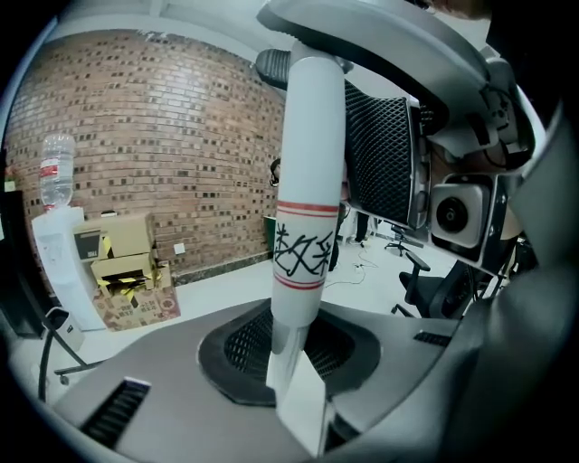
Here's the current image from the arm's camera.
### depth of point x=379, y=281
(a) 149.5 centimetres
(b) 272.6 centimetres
(a) 149.5 centimetres

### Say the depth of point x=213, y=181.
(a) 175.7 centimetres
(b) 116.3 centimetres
(b) 116.3 centimetres

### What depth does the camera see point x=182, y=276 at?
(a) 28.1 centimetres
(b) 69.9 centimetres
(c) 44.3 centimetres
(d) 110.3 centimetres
(d) 110.3 centimetres

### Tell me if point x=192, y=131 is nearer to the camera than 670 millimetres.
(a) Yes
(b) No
(b) No

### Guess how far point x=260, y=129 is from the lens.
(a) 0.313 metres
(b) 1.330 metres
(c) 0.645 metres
(b) 1.330 metres

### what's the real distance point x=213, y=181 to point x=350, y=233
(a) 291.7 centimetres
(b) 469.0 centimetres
(a) 291.7 centimetres

